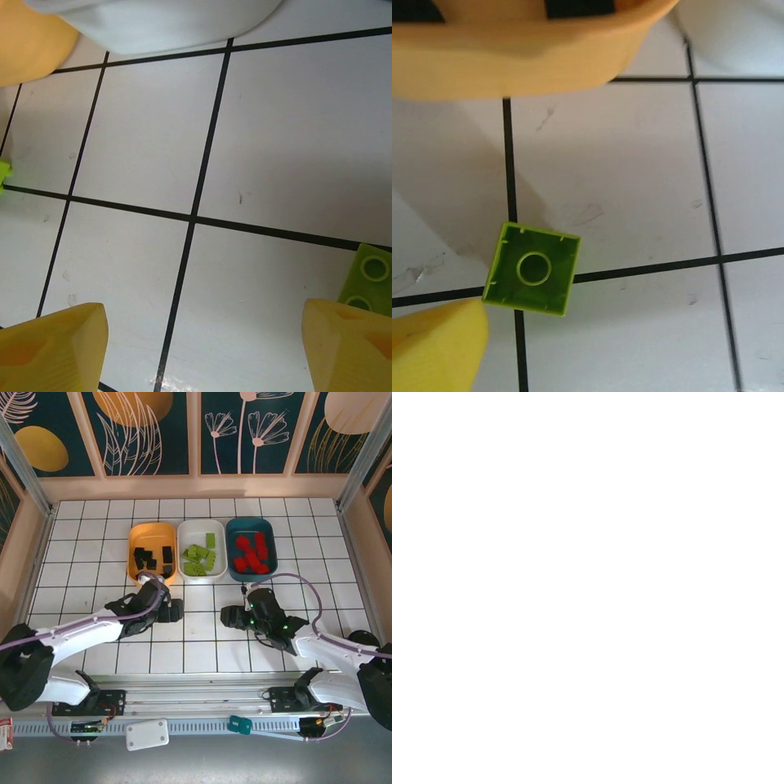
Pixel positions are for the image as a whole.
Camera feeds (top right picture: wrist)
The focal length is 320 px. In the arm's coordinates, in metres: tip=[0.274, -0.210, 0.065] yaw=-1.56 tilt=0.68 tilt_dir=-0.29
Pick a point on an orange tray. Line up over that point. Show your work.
Orange tray: pixel (523, 49)
Where the gripper would land: (609, 293)
Gap right in the image ≈ -0.038 m
Gap up in the image ≈ 0.082 m
Image right, in the arm's axes = (cos(yaw), sin(yaw)) = (cos(-1.56), sin(-1.56)) = (0.011, -1.000)
Image up, in the arm's axes = (-sin(yaw), cos(yaw)) = (1.000, 0.011)
Move = gap right × image right + gap up × image up = -0.038 × (0.011, -1.000) + 0.082 × (1.000, 0.011) = (0.082, 0.039) m
Goal = tip + move = (0.274, -0.210) + (0.082, 0.039) = (0.356, -0.171) m
Distance to move = √(0.082² + 0.039²) = 0.091 m
Lined up before the move (within 0.02 m)? 0.091 ≥ 0.02, so no
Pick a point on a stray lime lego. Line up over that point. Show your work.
Stray lime lego: pixel (532, 268)
Where the gripper would land: (609, 293)
Gap right in the image ≈ -0.034 m
Gap up in the image ≈ 0.012 m
Image right, in the arm's axes = (cos(yaw), sin(yaw)) = (cos(-1.56), sin(-1.56)) = (0.011, -1.000)
Image up, in the arm's axes = (-sin(yaw), cos(yaw)) = (1.000, 0.011)
Move = gap right × image right + gap up × image up = -0.034 × (0.011, -1.000) + 0.012 × (1.000, 0.011) = (0.012, 0.034) m
Goal = tip + move = (0.274, -0.210) + (0.012, 0.034) = (0.286, -0.176) m
Distance to move = √(0.012² + 0.034²) = 0.036 m
Lined up before the move (within 0.02 m)? 0.036 ≥ 0.02, so no
